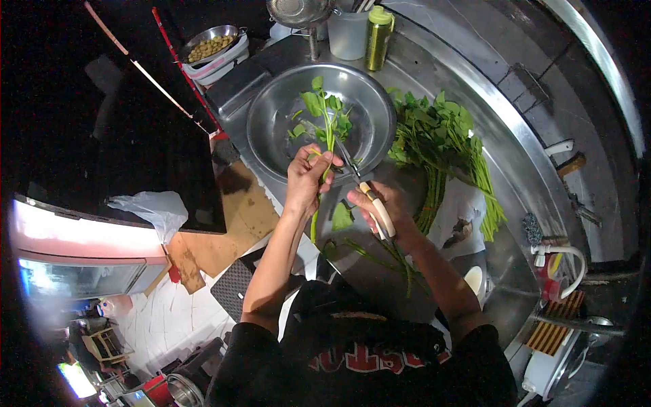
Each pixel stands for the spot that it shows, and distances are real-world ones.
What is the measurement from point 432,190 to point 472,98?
1.131 feet

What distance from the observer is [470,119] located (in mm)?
547

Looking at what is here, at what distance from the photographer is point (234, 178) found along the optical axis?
1.36 meters

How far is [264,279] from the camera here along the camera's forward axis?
0.33 m

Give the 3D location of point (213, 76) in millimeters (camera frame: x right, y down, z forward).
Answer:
(-516, -546, 665)

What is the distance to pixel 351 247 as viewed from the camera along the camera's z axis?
21.04 inches

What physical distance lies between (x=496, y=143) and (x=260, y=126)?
0.77 metres

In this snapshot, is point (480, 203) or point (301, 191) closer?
point (301, 191)

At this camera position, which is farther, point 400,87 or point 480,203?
point 400,87

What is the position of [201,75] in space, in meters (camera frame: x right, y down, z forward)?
(-0.593, -0.572, 0.662)

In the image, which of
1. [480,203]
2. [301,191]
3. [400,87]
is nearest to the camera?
[301,191]

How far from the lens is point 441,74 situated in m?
0.52

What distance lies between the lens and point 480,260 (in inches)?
30.78

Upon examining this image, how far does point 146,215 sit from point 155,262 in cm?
111.4

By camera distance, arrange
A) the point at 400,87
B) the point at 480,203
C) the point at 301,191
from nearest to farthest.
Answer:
1. the point at 301,191
2. the point at 480,203
3. the point at 400,87

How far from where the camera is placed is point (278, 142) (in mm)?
576

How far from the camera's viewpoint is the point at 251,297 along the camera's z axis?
322 millimetres

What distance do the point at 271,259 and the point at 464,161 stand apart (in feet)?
1.85

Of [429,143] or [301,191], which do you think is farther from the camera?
[429,143]

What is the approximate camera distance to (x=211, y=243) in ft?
4.26

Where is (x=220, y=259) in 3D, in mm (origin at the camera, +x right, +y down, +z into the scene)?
(-796, 402, 1276)

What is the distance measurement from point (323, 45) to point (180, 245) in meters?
1.58

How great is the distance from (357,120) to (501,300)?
125.1 cm
